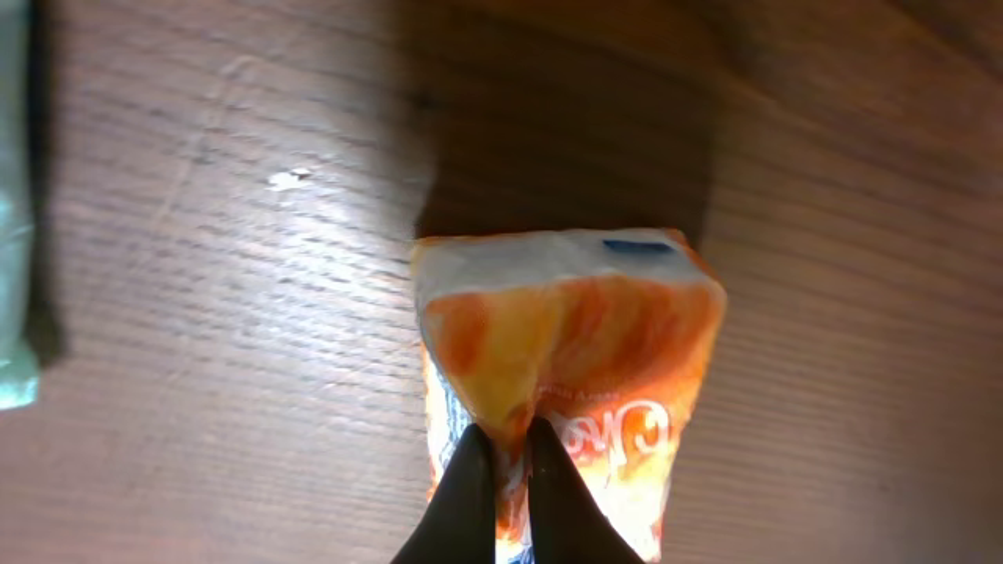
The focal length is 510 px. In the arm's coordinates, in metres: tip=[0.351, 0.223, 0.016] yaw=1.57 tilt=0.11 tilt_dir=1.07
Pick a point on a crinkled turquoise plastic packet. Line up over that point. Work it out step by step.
Crinkled turquoise plastic packet: at (25, 384)
Going straight down, the gripper lands at: (485, 377)
Error right in the image ≈ -0.088 m
Error up in the image ≈ 0.013 m
Image right, in the arm's axes = (cos(yaw), sin(yaw)) = (cos(1.57), sin(1.57)) = (0.001, 1.000)
Image up, in the arm's axes = (-sin(yaw), cos(yaw)) = (-1.000, 0.001)
Move = error right * image right + error up * image up = -0.088 * (0.001, 1.000) + 0.013 * (-1.000, 0.001) = (-0.013, -0.088) m
Goal = tip + move = (0.351, 0.223) + (-0.013, -0.088) = (0.338, 0.135) m
Length of the move = sqrt((-0.013)^2 + (-0.088)^2) = 0.089 m
Lined up already (within 0.02 m)? 0.089 >= 0.02, so no
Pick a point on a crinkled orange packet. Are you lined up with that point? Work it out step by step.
Crinkled orange packet: at (569, 315)
Going straight down, the gripper lands at: (485, 377)
Error right in the image ≈ 0.013 m
Error up in the image ≈ 0.031 m
Image right, in the arm's axes = (cos(yaw), sin(yaw)) = (cos(1.57), sin(1.57)) = (0.001, 1.000)
Image up, in the arm's axes = (-sin(yaw), cos(yaw)) = (-1.000, 0.001)
Move = error right * image right + error up * image up = 0.013 * (0.001, 1.000) + 0.031 * (-1.000, 0.001) = (-0.031, 0.013) m
Goal = tip + move = (0.351, 0.223) + (-0.031, 0.013) = (0.320, 0.236) m
Length of the move = sqrt((-0.031)^2 + 0.013^2) = 0.034 m
Lined up (within 0.02 m)? 0.034 >= 0.02, so no
